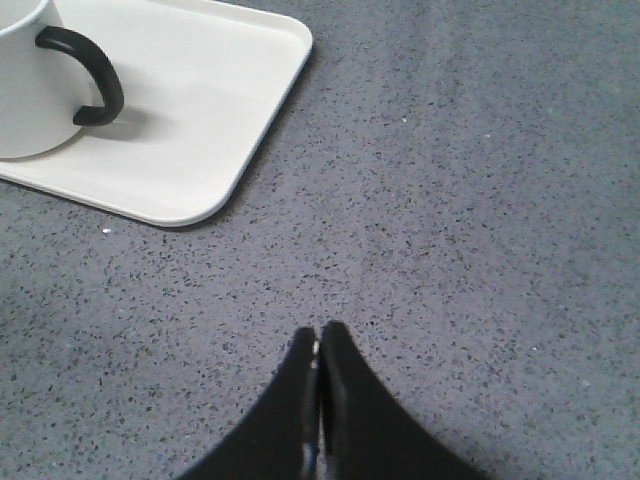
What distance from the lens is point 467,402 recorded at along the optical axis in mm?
237

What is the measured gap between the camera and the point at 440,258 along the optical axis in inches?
11.20

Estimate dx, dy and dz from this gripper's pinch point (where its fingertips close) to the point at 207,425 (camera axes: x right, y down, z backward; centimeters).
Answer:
(-5.4, 5.9, -11.3)

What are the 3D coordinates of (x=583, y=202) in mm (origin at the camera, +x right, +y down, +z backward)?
(167, -16, -311)

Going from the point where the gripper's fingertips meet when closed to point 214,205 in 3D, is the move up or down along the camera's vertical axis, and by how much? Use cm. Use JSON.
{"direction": "up", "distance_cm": 4.5}

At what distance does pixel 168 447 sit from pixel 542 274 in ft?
0.704

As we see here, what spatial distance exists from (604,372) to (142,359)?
0.230m

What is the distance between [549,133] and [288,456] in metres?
0.341

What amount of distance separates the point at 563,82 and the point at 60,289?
37.5 centimetres

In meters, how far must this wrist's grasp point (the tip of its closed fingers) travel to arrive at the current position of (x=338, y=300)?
0.152

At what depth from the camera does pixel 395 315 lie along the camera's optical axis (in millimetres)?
263

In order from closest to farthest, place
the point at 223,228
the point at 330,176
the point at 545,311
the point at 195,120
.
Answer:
the point at 545,311
the point at 223,228
the point at 330,176
the point at 195,120

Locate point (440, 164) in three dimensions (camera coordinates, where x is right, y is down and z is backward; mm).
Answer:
(82, -43, -328)

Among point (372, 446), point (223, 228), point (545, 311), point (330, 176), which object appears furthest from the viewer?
point (330, 176)

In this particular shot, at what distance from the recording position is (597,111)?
0.361 m

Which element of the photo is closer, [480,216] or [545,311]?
[545,311]

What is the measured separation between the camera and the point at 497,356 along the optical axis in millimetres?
251

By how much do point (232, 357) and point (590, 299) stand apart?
19.5cm

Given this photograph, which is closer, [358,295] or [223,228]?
[358,295]

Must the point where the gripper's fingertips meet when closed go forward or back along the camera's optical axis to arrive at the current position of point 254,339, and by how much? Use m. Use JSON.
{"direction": "forward", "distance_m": 0.138}

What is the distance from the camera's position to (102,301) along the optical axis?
0.266 metres

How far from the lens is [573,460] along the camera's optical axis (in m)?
0.223

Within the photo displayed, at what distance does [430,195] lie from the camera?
0.312 m

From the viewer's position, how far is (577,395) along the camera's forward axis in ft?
0.788

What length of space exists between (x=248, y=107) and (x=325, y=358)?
28.9 cm

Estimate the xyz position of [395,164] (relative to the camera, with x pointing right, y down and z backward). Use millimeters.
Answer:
(52, -43, -328)
